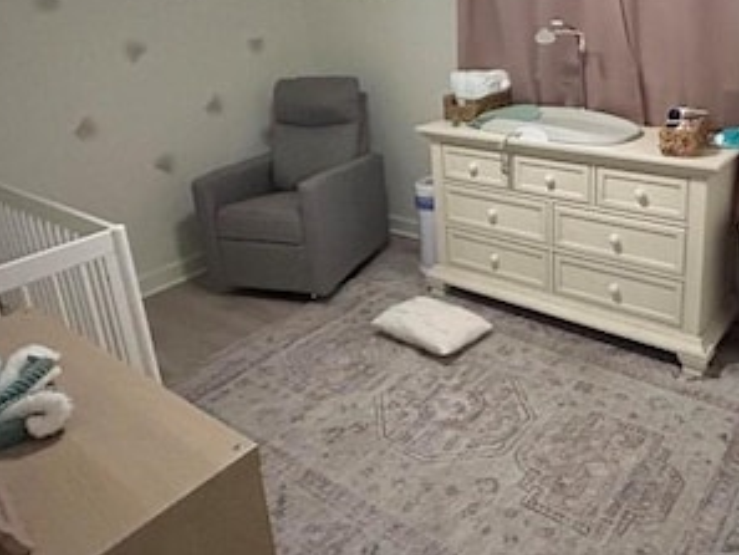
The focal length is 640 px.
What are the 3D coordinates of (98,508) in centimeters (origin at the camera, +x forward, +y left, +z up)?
(103, 35, -30)

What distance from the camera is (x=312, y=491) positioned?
2111 mm

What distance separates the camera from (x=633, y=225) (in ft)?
7.30

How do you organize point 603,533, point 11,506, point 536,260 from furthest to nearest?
point 536,260 → point 603,533 → point 11,506

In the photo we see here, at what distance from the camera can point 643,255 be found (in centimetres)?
225

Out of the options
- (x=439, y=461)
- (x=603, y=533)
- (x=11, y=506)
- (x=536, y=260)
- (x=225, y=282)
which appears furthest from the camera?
(x=225, y=282)

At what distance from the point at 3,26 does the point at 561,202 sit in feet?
7.83

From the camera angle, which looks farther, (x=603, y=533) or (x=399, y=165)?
(x=399, y=165)

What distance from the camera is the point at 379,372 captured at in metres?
2.58

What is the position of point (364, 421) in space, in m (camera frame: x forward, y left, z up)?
(2.34, -0.01, -0.46)

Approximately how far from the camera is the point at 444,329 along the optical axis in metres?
2.64

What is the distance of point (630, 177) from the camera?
7.06ft

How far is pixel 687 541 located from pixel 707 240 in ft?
3.15

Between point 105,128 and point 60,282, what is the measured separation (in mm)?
1378

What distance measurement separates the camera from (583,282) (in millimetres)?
2484

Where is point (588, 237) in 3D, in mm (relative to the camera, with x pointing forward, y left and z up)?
(2380, -853, 157)

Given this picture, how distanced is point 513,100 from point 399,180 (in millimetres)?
1059

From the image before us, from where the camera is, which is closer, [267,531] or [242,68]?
[267,531]

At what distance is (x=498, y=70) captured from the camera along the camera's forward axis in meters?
2.79

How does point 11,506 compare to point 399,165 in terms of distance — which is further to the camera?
point 399,165

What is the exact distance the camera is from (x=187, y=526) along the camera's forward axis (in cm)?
105

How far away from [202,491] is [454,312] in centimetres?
181

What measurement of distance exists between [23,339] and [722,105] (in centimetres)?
227
